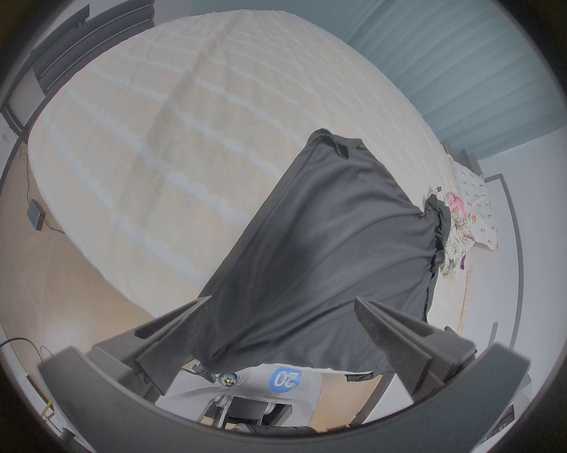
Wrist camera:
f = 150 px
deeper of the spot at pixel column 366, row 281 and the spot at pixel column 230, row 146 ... the spot at pixel column 366, row 281
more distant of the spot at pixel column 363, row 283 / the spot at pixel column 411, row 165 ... the spot at pixel column 411, row 165
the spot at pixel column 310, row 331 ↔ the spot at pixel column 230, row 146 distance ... 260 mm
